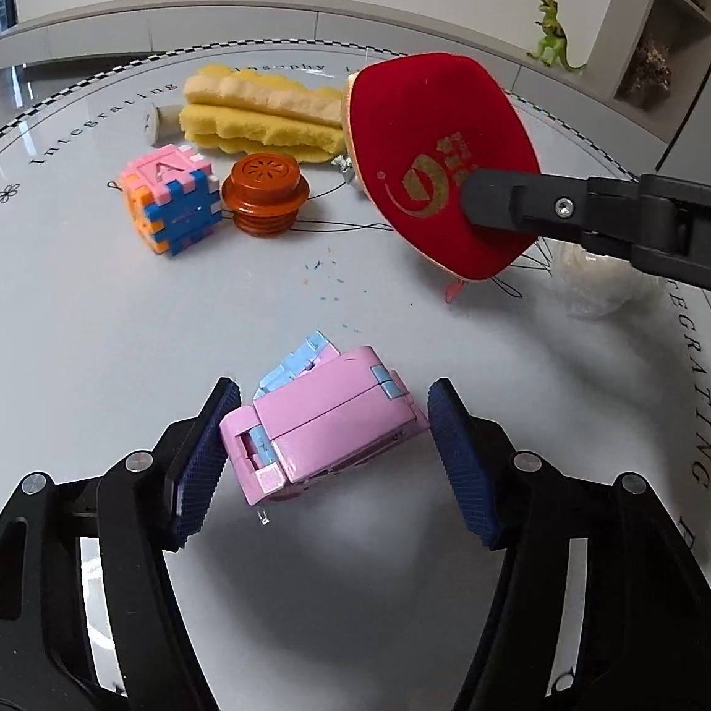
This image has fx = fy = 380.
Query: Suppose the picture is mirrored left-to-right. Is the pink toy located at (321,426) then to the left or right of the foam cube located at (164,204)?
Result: Left.
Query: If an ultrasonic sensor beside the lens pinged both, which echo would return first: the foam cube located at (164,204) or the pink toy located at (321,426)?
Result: The pink toy.
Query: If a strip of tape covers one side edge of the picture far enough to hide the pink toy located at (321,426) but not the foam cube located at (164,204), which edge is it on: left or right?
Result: Right.
